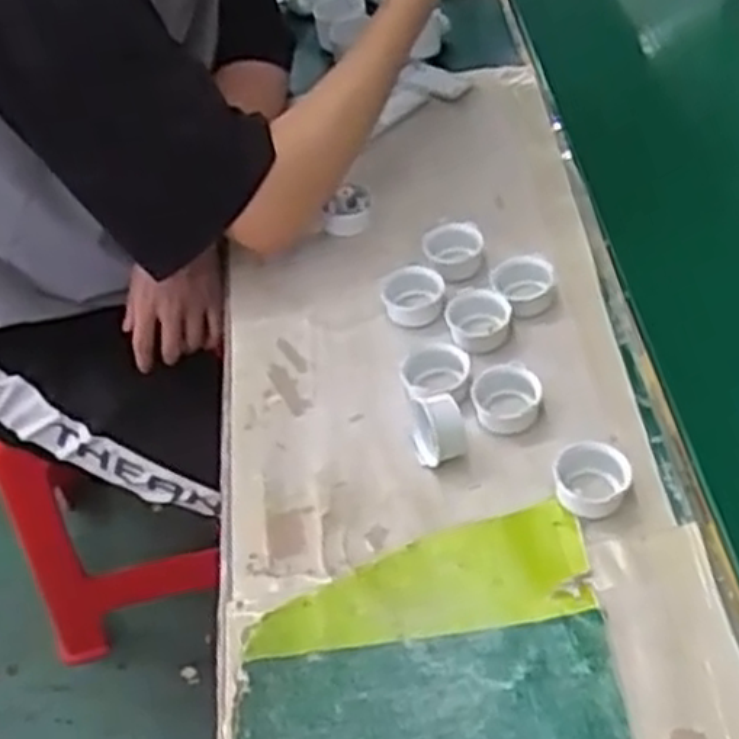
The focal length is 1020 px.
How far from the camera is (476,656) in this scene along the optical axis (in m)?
0.655

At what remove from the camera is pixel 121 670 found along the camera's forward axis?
1.480 metres

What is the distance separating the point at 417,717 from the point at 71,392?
1.899 feet

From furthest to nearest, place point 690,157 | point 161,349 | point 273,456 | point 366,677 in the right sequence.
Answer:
point 690,157, point 161,349, point 273,456, point 366,677

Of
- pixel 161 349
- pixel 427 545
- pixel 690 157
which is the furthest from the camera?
pixel 690 157

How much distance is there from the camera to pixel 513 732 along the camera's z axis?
618mm

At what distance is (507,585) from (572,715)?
0.330ft

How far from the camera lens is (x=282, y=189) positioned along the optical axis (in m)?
0.918

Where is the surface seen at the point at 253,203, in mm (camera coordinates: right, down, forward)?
(-100, -144, 906)

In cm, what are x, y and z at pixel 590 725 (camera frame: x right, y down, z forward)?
(13.5, 21.7, 61.0)

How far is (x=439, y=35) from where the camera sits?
1.163 metres

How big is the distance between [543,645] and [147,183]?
537mm

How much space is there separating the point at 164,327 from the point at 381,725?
1.663ft

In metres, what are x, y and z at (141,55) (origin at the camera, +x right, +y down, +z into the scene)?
(-0.182, -0.252, 0.847)

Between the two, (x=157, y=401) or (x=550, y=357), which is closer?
(x=550, y=357)

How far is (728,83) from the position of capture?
5.156 ft

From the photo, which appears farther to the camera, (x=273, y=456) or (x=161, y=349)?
(x=161, y=349)

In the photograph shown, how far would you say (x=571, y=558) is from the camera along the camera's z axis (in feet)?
2.281

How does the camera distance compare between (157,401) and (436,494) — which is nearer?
(436,494)

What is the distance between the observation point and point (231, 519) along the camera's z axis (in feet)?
2.515

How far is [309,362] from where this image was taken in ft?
2.817

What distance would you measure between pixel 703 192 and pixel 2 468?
107.5 centimetres

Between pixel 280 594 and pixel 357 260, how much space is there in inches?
14.38
